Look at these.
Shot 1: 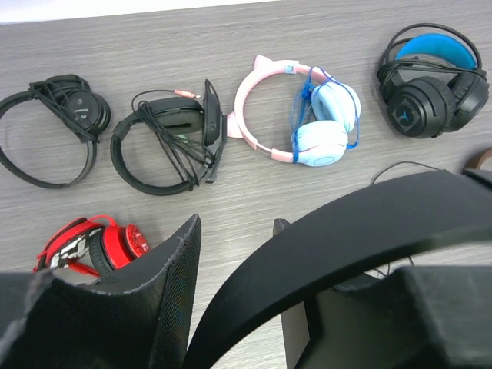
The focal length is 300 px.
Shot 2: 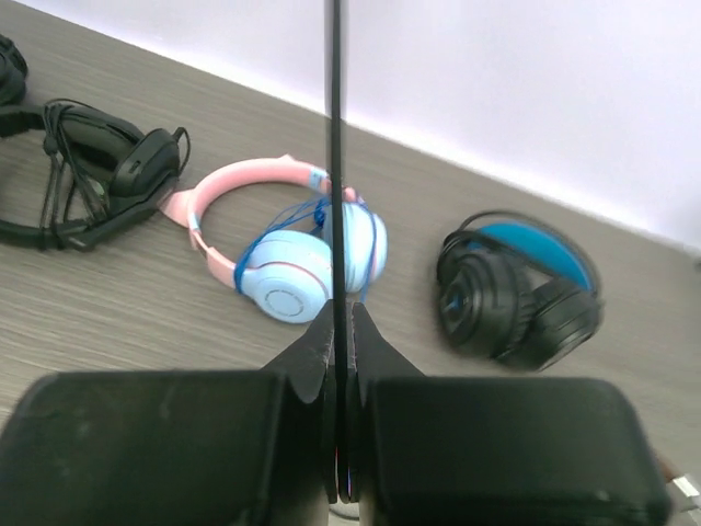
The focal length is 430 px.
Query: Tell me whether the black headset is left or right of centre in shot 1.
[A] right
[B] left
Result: B
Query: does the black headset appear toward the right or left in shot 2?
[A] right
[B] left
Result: B
